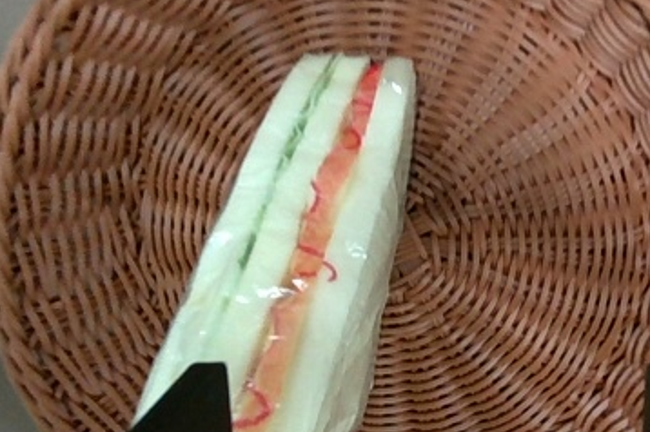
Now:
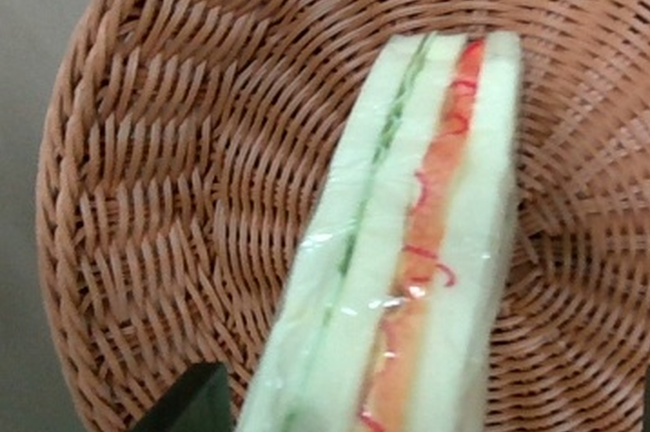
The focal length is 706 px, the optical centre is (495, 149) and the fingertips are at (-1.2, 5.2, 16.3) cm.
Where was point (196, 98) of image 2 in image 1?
[127, 99]
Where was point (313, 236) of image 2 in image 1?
[218, 234]
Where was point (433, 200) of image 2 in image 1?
[323, 207]
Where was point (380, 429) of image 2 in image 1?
[262, 397]
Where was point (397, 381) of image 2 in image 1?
[280, 359]
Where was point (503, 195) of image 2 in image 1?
[386, 203]
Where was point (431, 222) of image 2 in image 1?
[320, 225]
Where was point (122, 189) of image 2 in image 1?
[55, 179]
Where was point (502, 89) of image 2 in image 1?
[393, 111]
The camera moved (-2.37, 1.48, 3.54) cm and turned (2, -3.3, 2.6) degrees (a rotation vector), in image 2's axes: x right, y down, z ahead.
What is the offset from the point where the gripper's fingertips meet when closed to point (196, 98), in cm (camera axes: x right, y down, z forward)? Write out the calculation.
In image 1: (127, 99)
Lens distortion: small
Without the rotation = (127, 99) rotated by (-2, 3.3, -2.6) degrees = (176, 140)
Shift in y = 140 - 98 = 42 px
Pixels from centre = 140 - 149 = -9 px
Depth = (focal length * move down - pixels from centre * move ahead) / shift = (706 * 1.48 - (-9) * 3.54) / 42 = (1044.88 - (-31.86)) / 42 = 1076.74 / 42 = 25.6 cm
Right of the camera = (x - centre x) * depth / focal length = (196 - 495) * 25.6 / 706 = -10.8 cm
Down from the camera = (y - centre y) * depth / focal length = (98 - 149) * 25.6 / 706 = -1.8 cm
Offset = (right, down, depth) - fingertips = (-10.8, -1.8, 25.6) - (-1.2, 5.2, 16.3) = (-9.6, -7.0, 9.3) cm
Between the fingers? no
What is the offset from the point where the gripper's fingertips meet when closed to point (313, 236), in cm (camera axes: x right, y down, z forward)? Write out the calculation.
In image 1: (218, 234)
Lens distortion: small
Without the rotation = (218, 234) rotated by (-2, 3.3, -2.6) degrees = (267, 269)
Shift in x = 267 - 313 = -46 px
Pixels from centre = 267 - 495 = -228 px
Depth = (focal length * move right - pixels from centre * move ahead) / shift = (706 * (-2.37) - (-228) * 3.54) / (-46) = (-1673.22 - (-807.12)) / (-46) = -866.1 / (-46) = 18.8 cm
Right of the camera = (x - centre x) * depth / focal length = (313 - 495) * 18.8 / 706 = -4.8 cm
Down from the camera = (y - centre y) * depth / focal length = (236 - 149) * 18.8 / 706 = 2.3 cm
Offset = (right, down, depth) - fingertips = (-4.8, 2.3, 18.8) - (-1.2, 5.2, 16.3) = (-3.6, -2.9, 2.5) cm
Between the fingers? no
